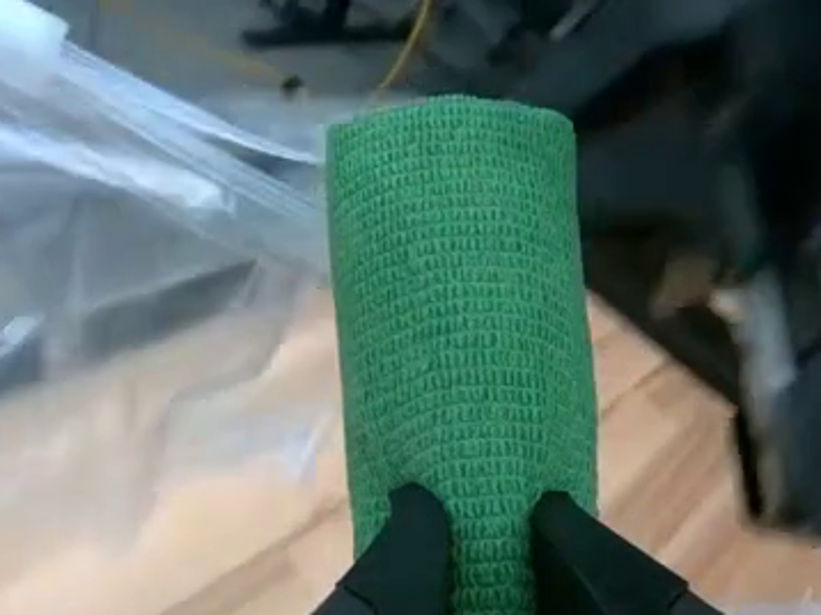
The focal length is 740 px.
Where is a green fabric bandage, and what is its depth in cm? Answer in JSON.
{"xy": [452, 207], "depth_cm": 11.4}
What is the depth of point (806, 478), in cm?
12.9
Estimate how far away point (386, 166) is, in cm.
11.9
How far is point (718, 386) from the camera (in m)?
0.55
